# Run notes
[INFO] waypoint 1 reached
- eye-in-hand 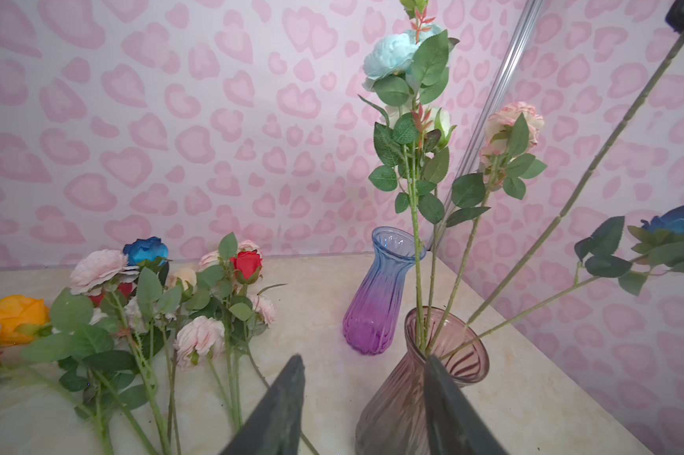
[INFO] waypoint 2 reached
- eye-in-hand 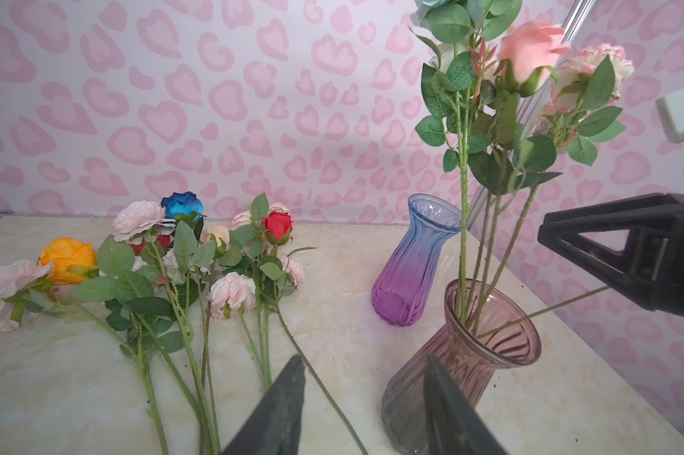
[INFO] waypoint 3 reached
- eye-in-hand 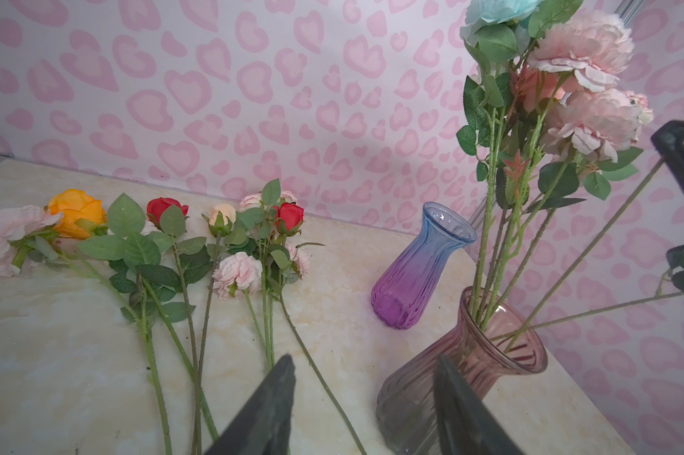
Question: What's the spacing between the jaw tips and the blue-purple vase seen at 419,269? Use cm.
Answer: 37.7 cm

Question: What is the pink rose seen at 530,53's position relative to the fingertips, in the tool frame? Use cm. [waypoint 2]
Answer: 15.8 cm to the right; 10.6 cm up; 21.8 cm forward

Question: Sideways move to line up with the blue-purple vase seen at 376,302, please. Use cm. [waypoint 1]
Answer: 3.1 cm to the right

